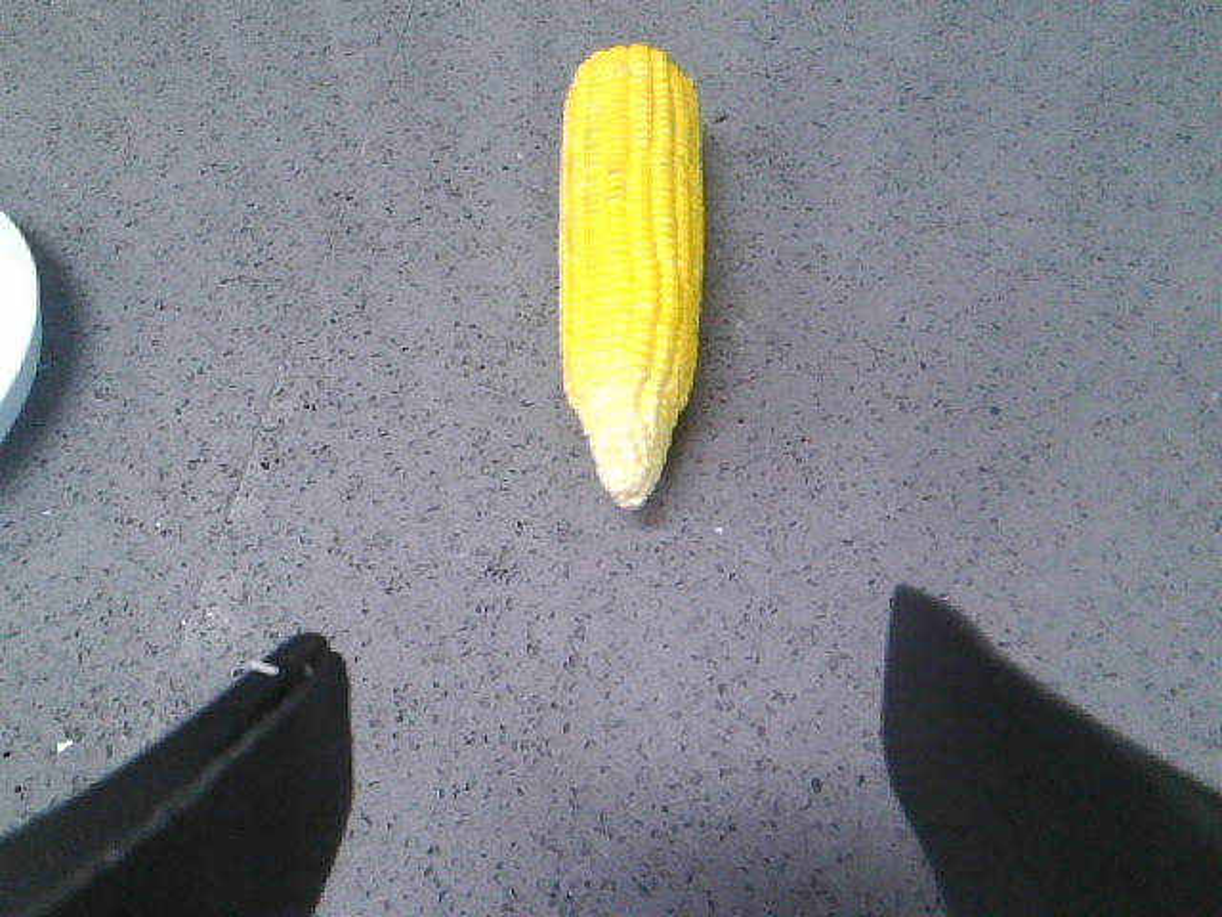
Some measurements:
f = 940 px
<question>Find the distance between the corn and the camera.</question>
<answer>12.1 inches</answer>
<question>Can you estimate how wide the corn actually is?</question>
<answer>1.8 inches</answer>
